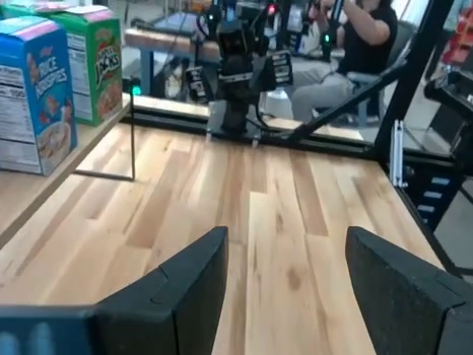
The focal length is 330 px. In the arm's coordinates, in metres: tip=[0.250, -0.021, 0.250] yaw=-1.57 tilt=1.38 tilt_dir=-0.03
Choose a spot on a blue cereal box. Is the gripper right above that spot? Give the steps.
Blue cereal box: pixel (17, 47)
Going straight down, the gripper lands: below the image
Offset right in the image ≈ -0.197 m
Offset up in the image ≈ 0.177 m
Image right, in the arm's axes = (cos(yaw), sin(yaw)) = (cos(-1.57), sin(-1.57)) = (0.001, -1.000)
Image up, in the arm's axes = (-sin(yaw), cos(yaw)) = (1.000, 0.001)
Move = offset right * image right + offset up * image up = -0.197 * (0.001, -1.000) + 0.177 * (1.000, 0.001) = (0.177, 0.197) m
Target = tip + move = (0.250, -0.021) + (0.177, 0.197) = (0.427, 0.176) m
Distance to move = sqrt(0.177^2 + 0.197^2) = 0.265 m
Lined up (within 0.02 m)? 0.265 >= 0.02, so no
